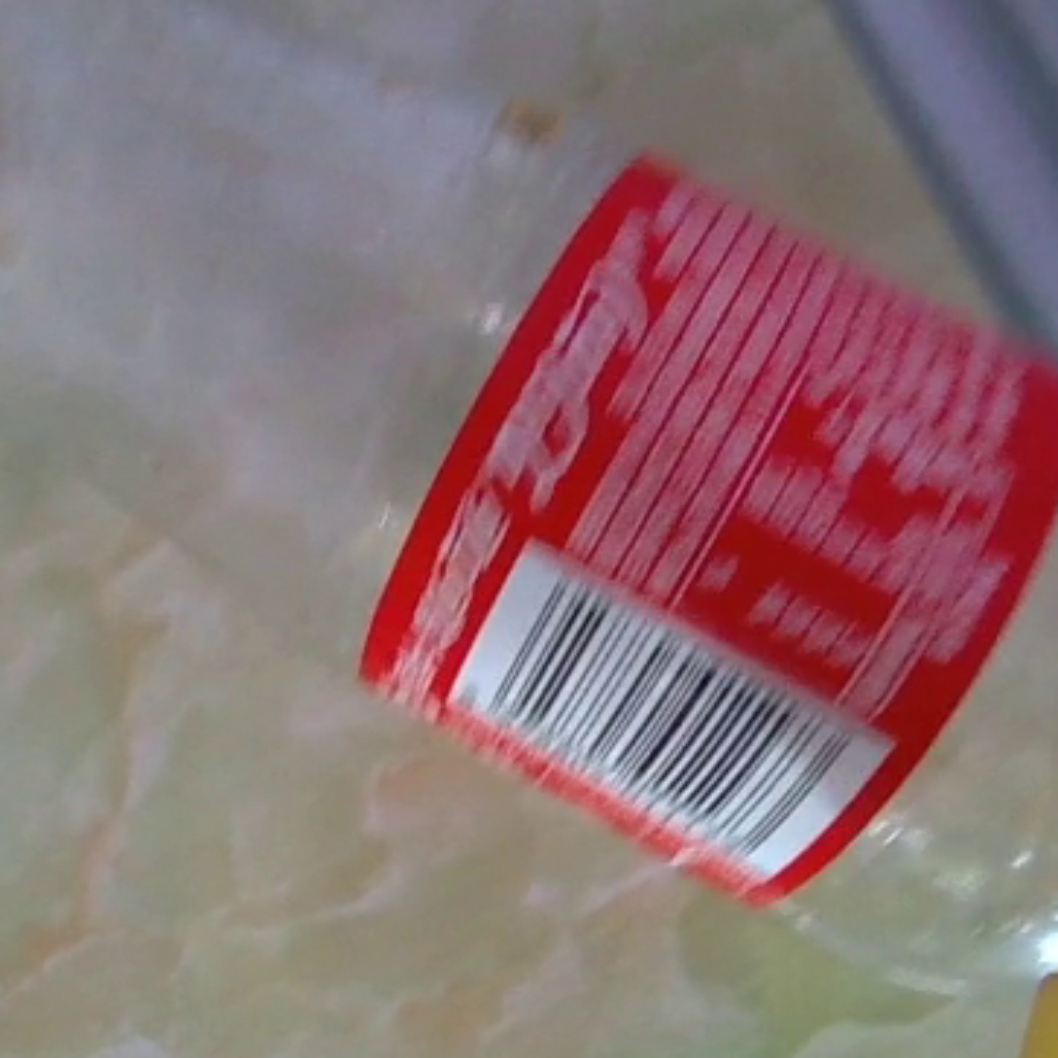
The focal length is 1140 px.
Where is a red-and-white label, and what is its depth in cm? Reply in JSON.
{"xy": [733, 529], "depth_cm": 9.0}
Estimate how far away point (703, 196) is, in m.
0.100
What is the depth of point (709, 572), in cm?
9.1
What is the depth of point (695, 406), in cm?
9.1
